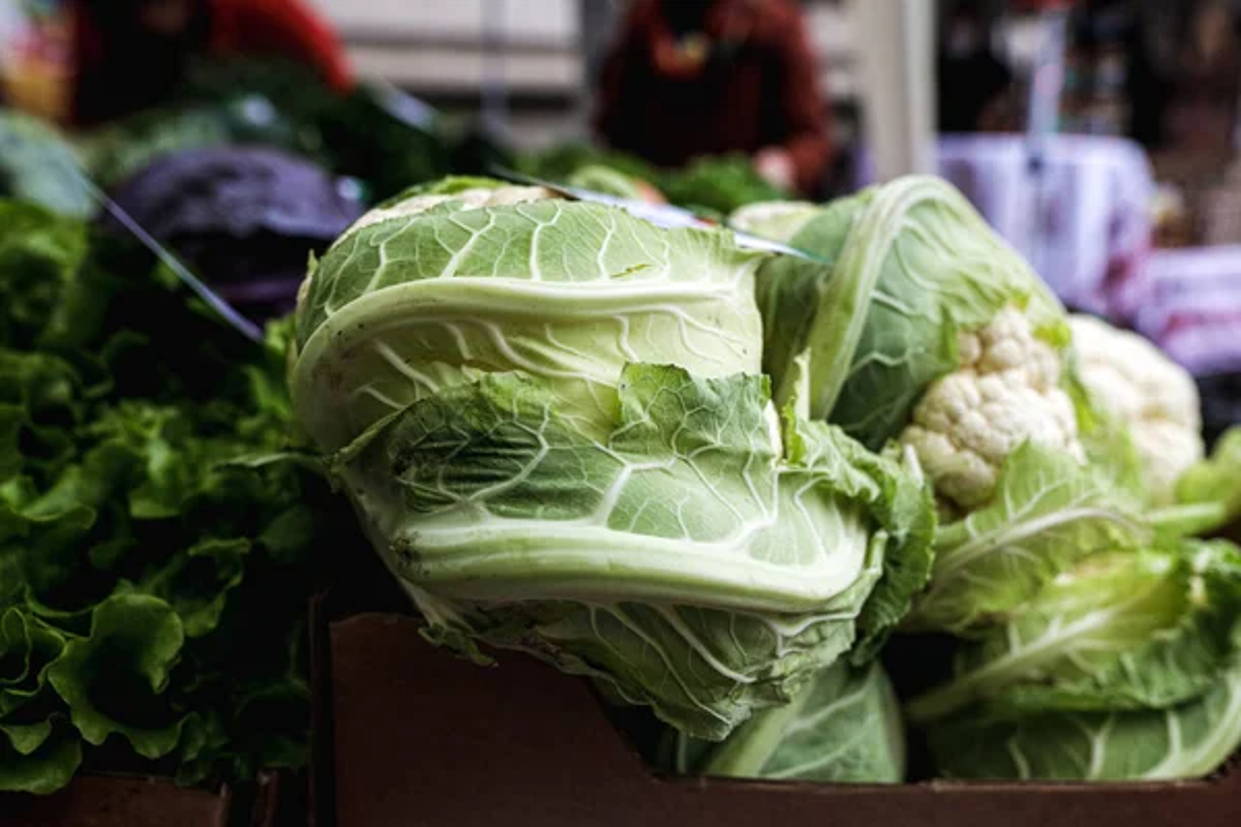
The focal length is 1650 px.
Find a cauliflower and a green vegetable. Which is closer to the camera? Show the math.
Cauliflower: at (991, 410), depth ≈ 72.2 cm
Green vegetable: at (598, 453), depth ≈ 58.5 cm
Comparison: 58.5 < 72.2
Closer to the camera: green vegetable
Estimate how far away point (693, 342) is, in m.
0.621
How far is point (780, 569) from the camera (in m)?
0.592
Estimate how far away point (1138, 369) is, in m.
0.984
